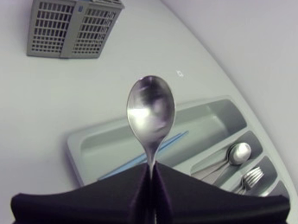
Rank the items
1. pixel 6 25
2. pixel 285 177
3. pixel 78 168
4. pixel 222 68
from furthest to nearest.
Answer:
1. pixel 222 68
2. pixel 285 177
3. pixel 6 25
4. pixel 78 168

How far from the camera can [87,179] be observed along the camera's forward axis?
0.627 feet

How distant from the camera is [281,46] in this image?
0.492 metres

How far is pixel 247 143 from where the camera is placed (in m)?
0.383

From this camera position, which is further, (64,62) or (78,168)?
(64,62)

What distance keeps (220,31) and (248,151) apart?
0.485 meters

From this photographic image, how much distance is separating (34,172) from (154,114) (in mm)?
171

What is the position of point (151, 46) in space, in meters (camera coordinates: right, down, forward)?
(0.006, -0.175, 0.503)

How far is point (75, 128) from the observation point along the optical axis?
256 millimetres

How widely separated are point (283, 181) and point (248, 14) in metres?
0.543

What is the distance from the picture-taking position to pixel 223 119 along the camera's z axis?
42.6 centimetres

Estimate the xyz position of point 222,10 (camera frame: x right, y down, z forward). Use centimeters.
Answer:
(27.5, -38.4, 63.6)

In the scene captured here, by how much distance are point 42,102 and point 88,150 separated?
99 mm

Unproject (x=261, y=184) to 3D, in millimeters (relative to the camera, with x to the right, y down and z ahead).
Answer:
(235, 152, 344)

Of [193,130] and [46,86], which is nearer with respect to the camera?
[46,86]

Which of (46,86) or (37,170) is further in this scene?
(46,86)

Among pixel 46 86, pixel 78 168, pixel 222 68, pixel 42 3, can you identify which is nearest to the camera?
pixel 78 168

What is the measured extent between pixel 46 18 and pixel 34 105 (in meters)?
0.131

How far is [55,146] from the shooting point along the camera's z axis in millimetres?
226

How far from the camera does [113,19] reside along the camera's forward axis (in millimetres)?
298

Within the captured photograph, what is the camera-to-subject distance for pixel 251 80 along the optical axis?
594 millimetres

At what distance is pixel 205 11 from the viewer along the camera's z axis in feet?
2.285

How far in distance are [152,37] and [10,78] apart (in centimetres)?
40.3
